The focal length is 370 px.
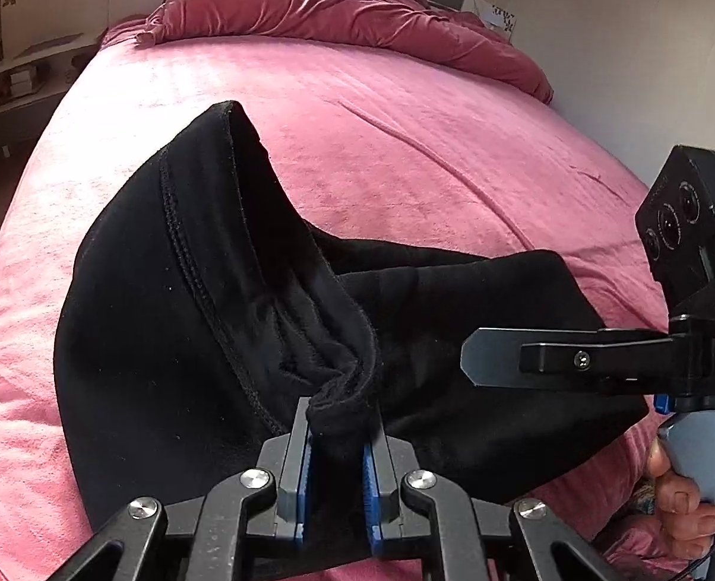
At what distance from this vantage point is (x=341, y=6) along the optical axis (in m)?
0.900

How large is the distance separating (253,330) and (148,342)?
0.052 meters

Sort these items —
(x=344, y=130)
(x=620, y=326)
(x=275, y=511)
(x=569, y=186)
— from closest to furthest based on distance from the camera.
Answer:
(x=275, y=511)
(x=620, y=326)
(x=344, y=130)
(x=569, y=186)

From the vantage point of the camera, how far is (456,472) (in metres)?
0.166

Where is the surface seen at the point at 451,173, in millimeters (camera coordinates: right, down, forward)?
(128, -159, 465)

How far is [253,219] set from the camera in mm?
150

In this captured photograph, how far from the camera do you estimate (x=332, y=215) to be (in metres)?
0.342

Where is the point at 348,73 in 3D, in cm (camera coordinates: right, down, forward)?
(-1.3, -49.0, 71.6)

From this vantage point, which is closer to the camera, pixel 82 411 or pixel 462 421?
pixel 82 411

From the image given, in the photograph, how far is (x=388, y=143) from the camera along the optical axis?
48.1 centimetres

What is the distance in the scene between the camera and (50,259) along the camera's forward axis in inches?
9.50

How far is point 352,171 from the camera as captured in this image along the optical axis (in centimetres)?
40.5

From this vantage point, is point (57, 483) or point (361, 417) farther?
point (57, 483)

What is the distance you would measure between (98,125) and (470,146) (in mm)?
596

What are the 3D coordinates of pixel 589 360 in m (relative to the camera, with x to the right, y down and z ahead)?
(0.068, 0.019, 0.089)

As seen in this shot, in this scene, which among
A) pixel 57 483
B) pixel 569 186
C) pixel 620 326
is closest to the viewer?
pixel 57 483

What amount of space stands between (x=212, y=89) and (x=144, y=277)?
0.523m

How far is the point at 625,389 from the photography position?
0.084 metres

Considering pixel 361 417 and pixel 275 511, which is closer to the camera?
pixel 275 511

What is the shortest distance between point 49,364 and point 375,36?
4.034 ft

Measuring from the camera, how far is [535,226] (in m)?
0.446

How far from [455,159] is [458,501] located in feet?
1.690

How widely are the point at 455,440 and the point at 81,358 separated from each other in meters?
0.198
